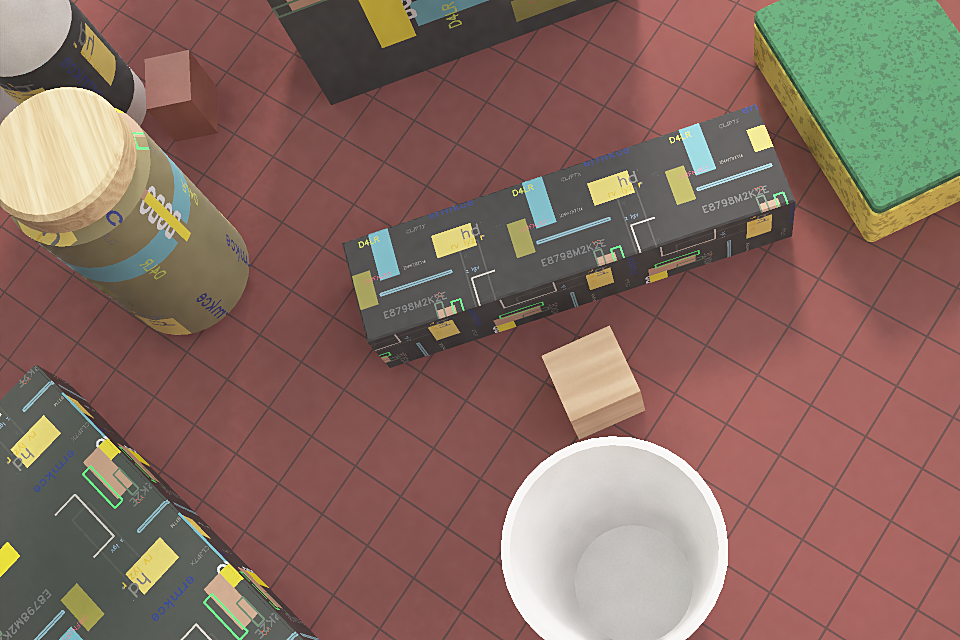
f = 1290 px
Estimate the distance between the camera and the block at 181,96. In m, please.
Its depth is about 0.598 metres.
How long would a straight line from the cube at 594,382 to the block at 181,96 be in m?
Approximately 0.239 metres.
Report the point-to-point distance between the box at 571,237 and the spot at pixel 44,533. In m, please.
Roughly 0.254 metres.
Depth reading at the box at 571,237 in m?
Around 0.533 metres.
